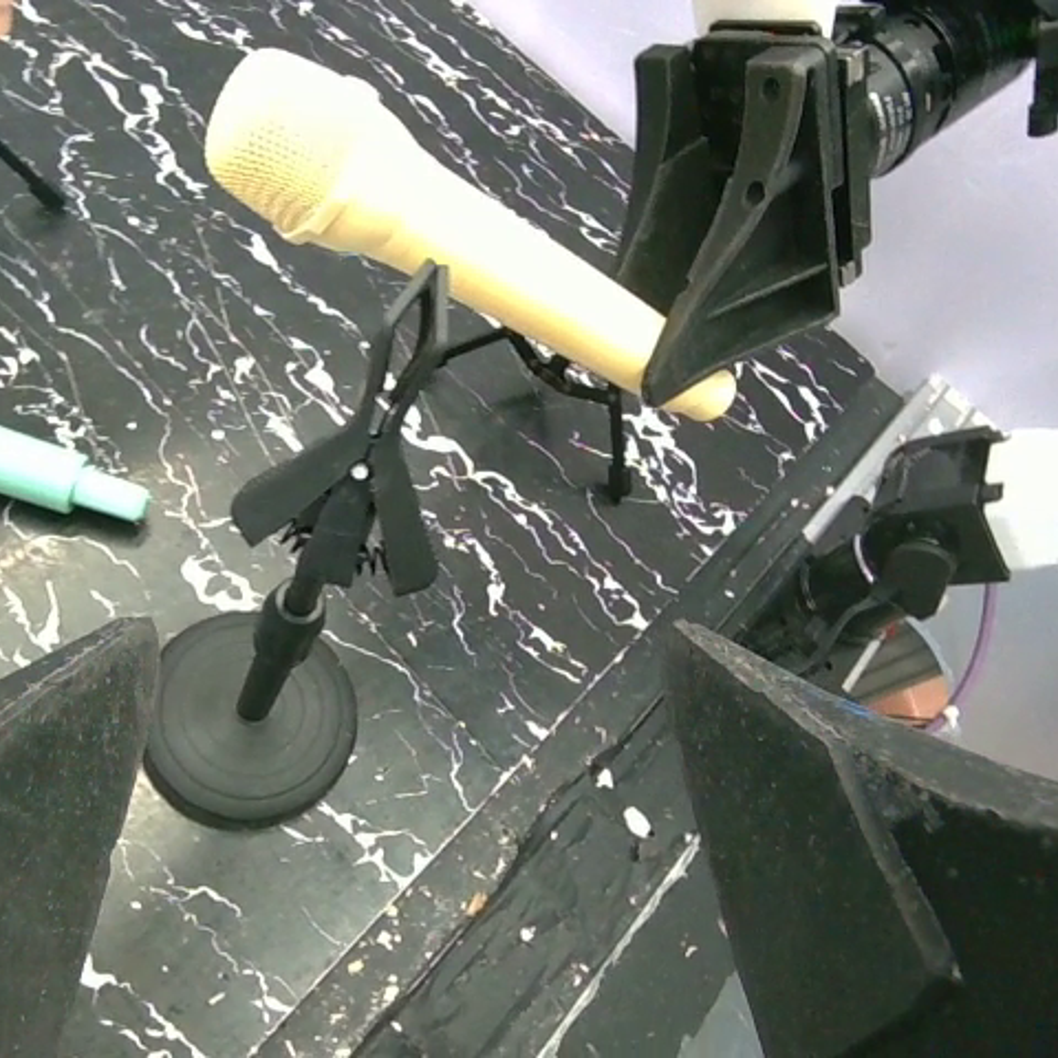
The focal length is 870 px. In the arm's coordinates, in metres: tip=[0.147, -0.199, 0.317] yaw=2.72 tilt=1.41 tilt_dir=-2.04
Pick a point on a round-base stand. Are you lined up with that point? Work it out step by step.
Round-base stand: at (239, 772)
Spot straight below the gripper: (211, 890)
Offset right in the picture: about 0.005 m
Offset up in the picture: about 0.050 m
Picture right, in the arm's axes = (cos(yaw), sin(yaw)) = (cos(2.72), sin(2.72)) = (-0.912, 0.409)
Picture up, in the arm's axes = (-sin(yaw), cos(yaw)) = (-0.409, -0.912)
Move = offset right * picture right + offset up * picture up = 0.005 * (-0.912, 0.409) + 0.050 * (-0.409, -0.912) = (-0.025, -0.044) m
Goal = tip + move = (0.147, -0.199) + (-0.025, -0.044) = (0.122, -0.243) m
Distance to move = sqrt((-0.025)^2 + (-0.044)^2) = 0.051 m
Lined up (within 0.02 m)? 0.051 >= 0.02, so no
